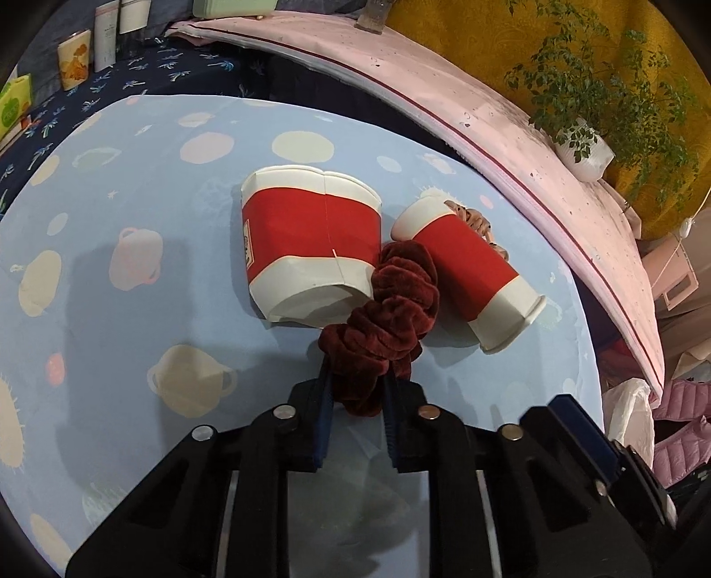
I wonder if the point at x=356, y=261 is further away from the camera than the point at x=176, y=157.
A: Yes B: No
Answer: B
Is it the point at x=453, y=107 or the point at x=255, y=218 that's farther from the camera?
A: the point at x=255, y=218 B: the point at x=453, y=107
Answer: B
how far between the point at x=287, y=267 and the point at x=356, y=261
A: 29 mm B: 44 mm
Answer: A
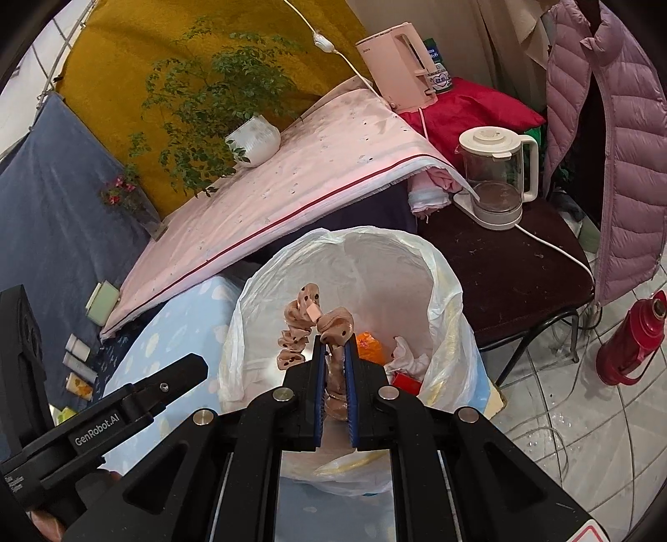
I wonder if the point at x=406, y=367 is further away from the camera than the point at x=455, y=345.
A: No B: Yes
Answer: B
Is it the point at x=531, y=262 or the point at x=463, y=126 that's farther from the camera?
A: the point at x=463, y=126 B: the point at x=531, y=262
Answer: A
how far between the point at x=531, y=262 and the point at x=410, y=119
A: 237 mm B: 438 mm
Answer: B
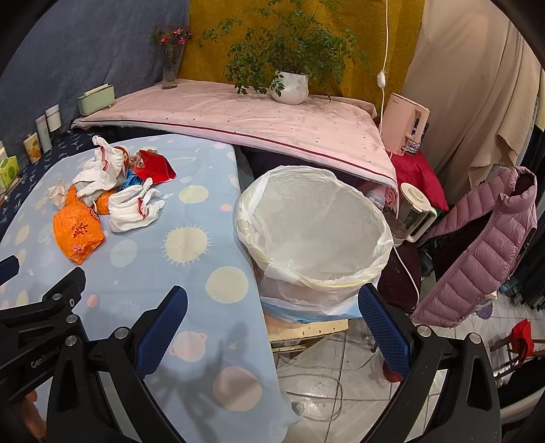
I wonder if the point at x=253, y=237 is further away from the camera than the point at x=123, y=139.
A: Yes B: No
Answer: B
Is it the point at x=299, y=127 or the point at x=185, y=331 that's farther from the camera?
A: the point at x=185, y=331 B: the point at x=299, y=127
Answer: B
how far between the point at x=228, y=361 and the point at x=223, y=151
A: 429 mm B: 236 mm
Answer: A
